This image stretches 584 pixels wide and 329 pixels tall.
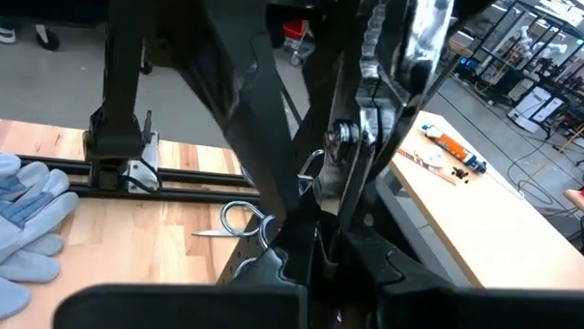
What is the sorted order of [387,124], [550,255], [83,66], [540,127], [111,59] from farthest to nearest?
[540,127]
[83,66]
[550,255]
[111,59]
[387,124]

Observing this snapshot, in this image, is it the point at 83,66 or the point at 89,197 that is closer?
the point at 89,197

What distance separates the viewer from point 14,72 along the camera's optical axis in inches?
67.48

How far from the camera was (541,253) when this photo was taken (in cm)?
102.8

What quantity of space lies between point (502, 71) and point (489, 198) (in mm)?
4020

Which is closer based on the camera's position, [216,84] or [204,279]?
[216,84]

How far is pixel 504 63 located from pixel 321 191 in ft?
17.131

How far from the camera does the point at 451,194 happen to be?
1069mm

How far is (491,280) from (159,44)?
3.236 feet

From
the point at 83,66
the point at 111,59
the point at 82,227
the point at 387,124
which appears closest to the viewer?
the point at 387,124

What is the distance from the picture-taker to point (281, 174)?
0.089m

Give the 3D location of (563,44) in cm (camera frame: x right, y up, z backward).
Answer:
(334.3, 148.6, -381.9)

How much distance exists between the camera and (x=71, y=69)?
1926 mm

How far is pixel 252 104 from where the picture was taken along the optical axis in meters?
0.084

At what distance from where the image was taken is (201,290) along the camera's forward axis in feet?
0.112

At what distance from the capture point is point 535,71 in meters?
4.037

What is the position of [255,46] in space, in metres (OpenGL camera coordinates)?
(-0.010, 0.031, -0.083)

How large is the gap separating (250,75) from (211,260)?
1.745 feet

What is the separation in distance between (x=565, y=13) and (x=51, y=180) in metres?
5.238

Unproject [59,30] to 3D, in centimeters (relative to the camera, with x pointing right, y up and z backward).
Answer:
(-161.7, 93.0, -215.0)

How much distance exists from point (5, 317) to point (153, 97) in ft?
6.221

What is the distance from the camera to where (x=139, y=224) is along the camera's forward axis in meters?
0.553
